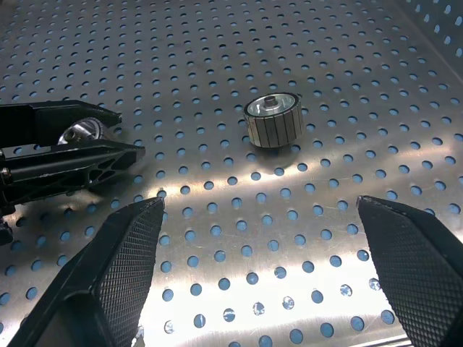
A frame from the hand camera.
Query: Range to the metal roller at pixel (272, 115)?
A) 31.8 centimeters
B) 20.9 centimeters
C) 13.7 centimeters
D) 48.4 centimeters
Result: B
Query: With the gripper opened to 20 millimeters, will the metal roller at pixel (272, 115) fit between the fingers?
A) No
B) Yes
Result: A
